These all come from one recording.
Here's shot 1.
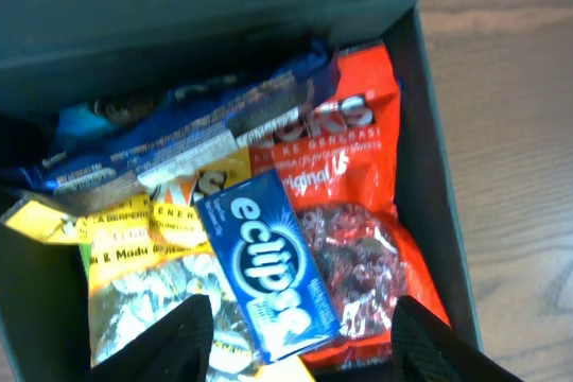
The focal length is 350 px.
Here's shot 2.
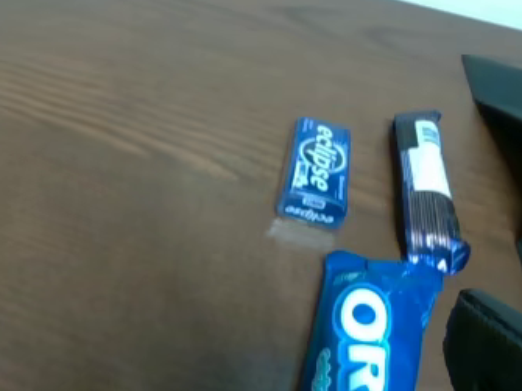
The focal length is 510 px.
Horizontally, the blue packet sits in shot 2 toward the right.
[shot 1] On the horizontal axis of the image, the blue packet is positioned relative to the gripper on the left.
